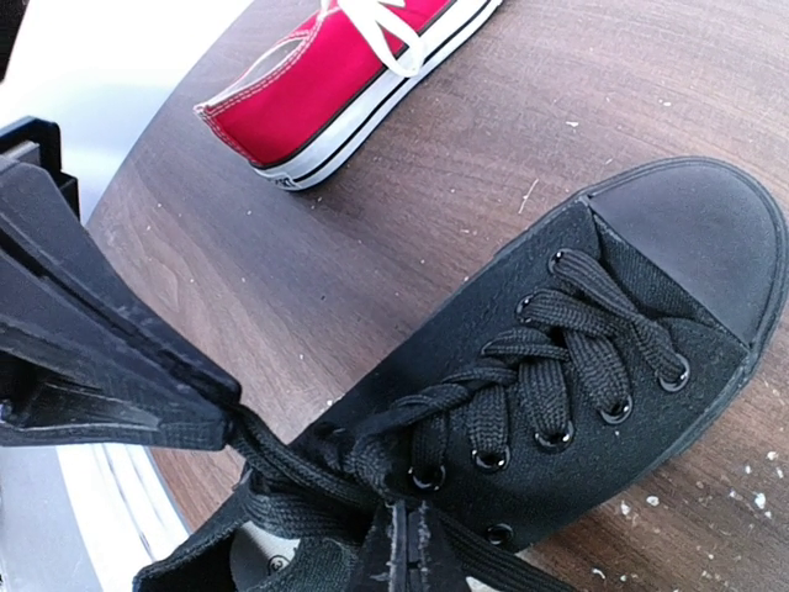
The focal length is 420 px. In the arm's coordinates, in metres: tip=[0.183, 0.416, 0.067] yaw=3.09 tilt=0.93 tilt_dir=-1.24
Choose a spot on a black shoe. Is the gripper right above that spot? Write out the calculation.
Black shoe: at (614, 327)
Where the gripper would land: (475, 501)
Offset right in the picture ≈ 0.054 m
Offset up in the picture ≈ 0.043 m
Picture right, in the arm's axes = (cos(yaw), sin(yaw)) = (cos(3.09), sin(3.09)) = (-0.999, 0.052)
Picture up, in the arm's axes = (-sin(yaw), cos(yaw)) = (-0.052, -0.999)
Move = offset right * picture right + offset up * picture up = 0.054 * (-0.999, 0.052) + 0.043 * (-0.052, -0.999) = (-0.056, -0.040) m
Goal = tip + move = (0.183, 0.416) + (-0.056, -0.040) = (0.127, 0.376) m
Length of the move = sqrt((-0.056)^2 + (-0.040)^2) = 0.069 m
Lined up (within 0.02 m)? 0.069 >= 0.02, so no
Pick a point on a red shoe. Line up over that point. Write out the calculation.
Red shoe: at (300, 111)
Where the gripper would land: (475, 501)
Offset right in the picture ≈ -0.059 m
Offset up in the picture ≈ 0.177 m
Picture right, in the arm's axes = (cos(yaw), sin(yaw)) = (cos(3.09), sin(3.09)) = (-0.999, 0.052)
Picture up, in the arm's axes = (-sin(yaw), cos(yaw)) = (-0.052, -0.999)
Move = offset right * picture right + offset up * picture up = -0.059 * (-0.999, 0.052) + 0.177 * (-0.052, -0.999) = (0.050, -0.180) m
Goal = tip + move = (0.183, 0.416) + (0.050, -0.180) = (0.233, 0.236) m
Length of the move = sqrt(0.050^2 + (-0.180)^2) = 0.187 m
Lined up before the move (within 0.02 m)? 0.187 >= 0.02, so no
